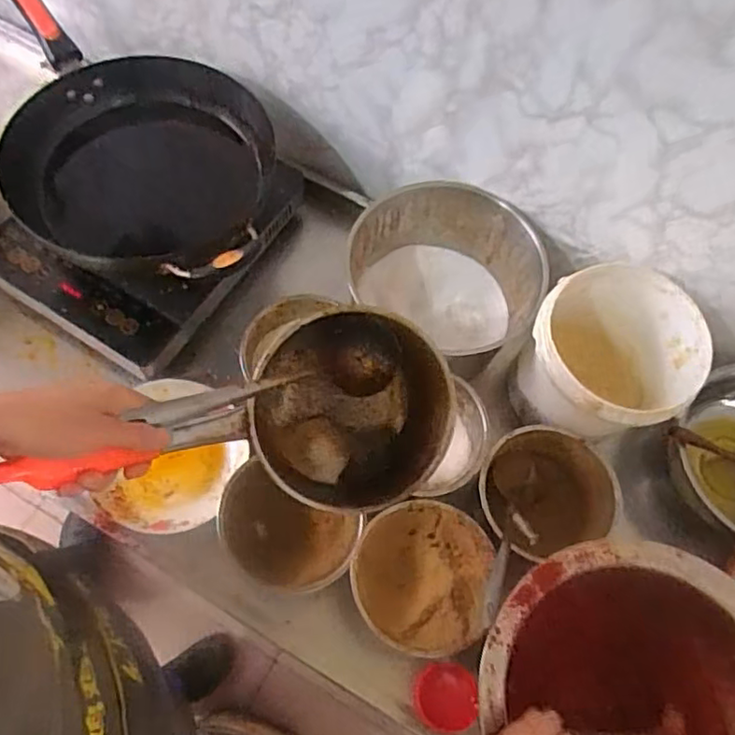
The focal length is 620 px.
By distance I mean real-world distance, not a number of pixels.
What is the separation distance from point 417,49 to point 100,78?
41.8 cm

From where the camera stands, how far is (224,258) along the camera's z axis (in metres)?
0.658

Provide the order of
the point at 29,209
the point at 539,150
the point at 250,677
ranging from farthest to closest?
the point at 250,677
the point at 29,209
the point at 539,150

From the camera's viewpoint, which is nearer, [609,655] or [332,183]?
[609,655]

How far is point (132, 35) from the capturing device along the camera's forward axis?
34.84 inches

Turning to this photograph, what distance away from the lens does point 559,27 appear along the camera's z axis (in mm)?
604

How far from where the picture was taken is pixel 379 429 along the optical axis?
605 mm

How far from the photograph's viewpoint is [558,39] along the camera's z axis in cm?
61.3

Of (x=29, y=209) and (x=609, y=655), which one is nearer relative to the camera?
(x=609, y=655)

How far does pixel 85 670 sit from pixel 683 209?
28.28 inches

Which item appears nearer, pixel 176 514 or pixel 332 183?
pixel 176 514

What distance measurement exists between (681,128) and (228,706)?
118.1 centimetres

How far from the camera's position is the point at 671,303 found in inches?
29.42

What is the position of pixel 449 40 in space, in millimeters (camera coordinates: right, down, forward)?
(79, -331, 664)

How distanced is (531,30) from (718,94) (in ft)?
0.578

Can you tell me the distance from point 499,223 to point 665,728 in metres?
0.589

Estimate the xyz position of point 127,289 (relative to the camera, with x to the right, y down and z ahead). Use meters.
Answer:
(-0.293, -0.091, 0.738)

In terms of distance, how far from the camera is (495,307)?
0.853 m

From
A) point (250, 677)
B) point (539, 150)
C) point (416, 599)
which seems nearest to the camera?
point (416, 599)

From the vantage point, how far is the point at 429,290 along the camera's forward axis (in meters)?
0.916

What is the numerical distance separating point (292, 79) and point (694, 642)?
0.787 meters

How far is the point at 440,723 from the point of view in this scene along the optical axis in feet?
2.187

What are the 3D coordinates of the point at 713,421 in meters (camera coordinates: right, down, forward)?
(0.445, 0.075, 0.845)
